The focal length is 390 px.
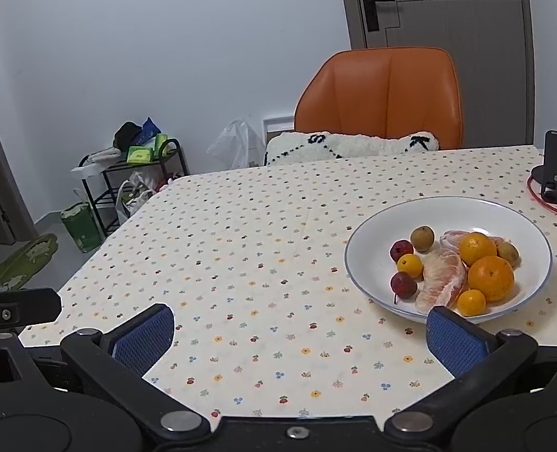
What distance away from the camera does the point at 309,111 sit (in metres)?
1.04

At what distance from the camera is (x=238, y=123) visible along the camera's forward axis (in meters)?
1.83

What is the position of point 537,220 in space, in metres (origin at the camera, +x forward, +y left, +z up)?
(0.416, -0.320, 0.005)

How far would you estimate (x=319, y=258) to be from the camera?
456mm

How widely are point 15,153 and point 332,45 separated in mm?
2314

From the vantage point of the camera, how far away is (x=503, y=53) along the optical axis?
1.50 metres

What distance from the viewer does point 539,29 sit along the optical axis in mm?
1304

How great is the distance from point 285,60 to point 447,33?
2.590 feet

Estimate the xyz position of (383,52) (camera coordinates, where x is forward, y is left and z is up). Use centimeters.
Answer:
(96.0, -27.9, 46.5)

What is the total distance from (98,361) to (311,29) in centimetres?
188.7

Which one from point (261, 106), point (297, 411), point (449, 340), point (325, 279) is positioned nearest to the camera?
point (449, 340)

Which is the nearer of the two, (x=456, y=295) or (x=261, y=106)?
(x=456, y=295)

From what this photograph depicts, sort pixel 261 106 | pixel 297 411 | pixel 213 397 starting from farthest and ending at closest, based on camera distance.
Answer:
pixel 261 106
pixel 213 397
pixel 297 411

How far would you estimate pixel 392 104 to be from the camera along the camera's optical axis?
951 millimetres

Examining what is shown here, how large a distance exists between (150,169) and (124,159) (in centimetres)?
19.0

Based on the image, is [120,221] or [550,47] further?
[120,221]

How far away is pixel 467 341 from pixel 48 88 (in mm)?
2731

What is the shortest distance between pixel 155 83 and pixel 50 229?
4.859 feet

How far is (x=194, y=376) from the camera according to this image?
33.3 cm

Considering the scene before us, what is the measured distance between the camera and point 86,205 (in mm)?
2240

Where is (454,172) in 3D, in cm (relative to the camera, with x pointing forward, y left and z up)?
(56.7, -27.2, 8.2)

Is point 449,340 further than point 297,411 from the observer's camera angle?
No

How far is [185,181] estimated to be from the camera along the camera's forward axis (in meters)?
0.78
